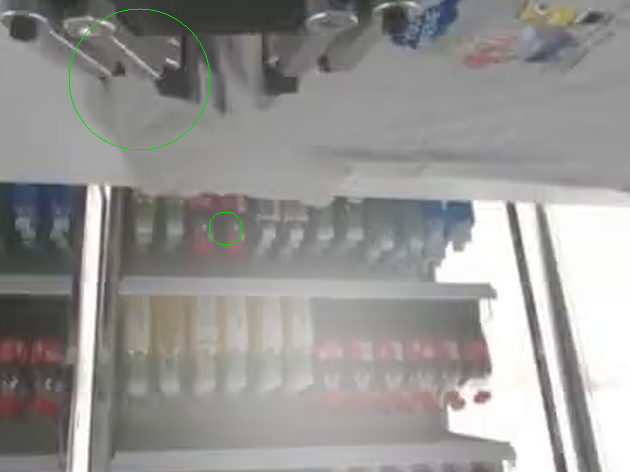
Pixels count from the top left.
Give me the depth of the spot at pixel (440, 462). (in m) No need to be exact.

1.32 m.

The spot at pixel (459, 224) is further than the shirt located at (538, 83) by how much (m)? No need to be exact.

1.10 m.

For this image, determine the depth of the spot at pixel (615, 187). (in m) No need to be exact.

0.61 m.

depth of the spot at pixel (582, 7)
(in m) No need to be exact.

0.33 m.

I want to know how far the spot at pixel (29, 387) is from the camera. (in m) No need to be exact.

1.12 m.

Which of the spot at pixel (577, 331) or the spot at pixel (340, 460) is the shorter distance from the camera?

The spot at pixel (340, 460).

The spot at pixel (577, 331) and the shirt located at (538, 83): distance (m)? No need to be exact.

2.09 m.

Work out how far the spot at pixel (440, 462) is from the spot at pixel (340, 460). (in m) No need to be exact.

0.24 m.

